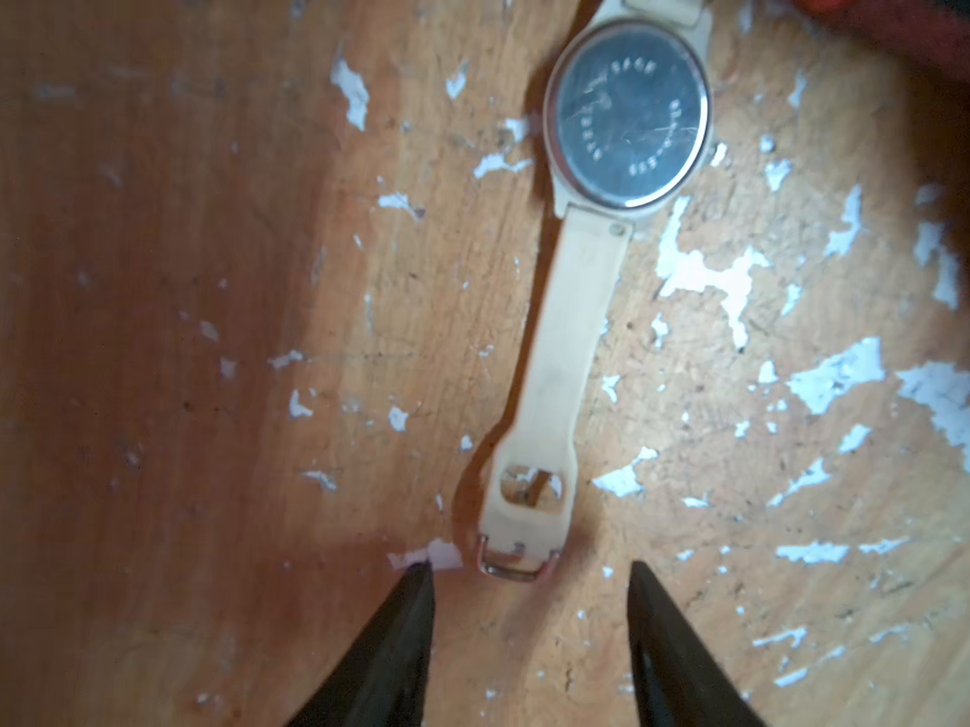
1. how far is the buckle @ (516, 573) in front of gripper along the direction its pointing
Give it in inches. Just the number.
0.4
